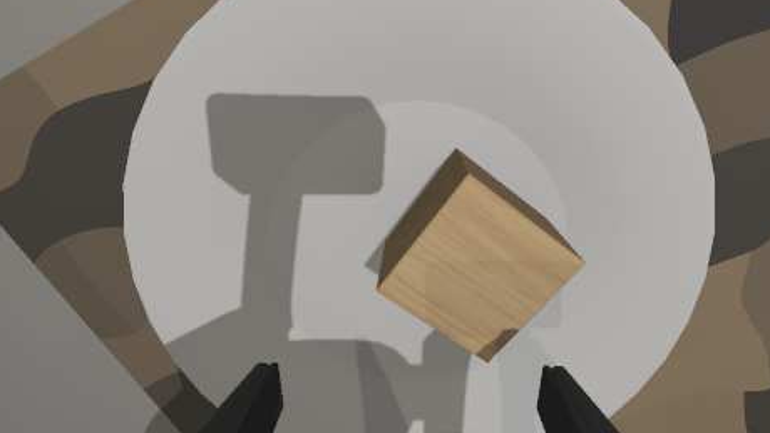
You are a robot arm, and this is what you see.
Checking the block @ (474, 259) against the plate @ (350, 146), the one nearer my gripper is the block.
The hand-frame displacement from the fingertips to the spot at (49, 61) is 135 mm left, 83 mm up and 84 mm forward.
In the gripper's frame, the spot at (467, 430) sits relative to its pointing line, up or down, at 82 mm down.
